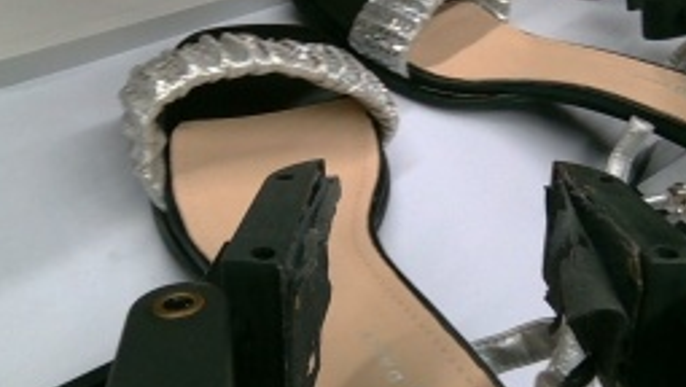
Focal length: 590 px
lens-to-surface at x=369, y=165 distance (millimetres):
217
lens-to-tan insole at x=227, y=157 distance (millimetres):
205
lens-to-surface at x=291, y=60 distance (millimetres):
193
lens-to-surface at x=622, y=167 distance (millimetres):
245
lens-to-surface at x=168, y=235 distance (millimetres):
191
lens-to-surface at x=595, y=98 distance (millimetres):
251
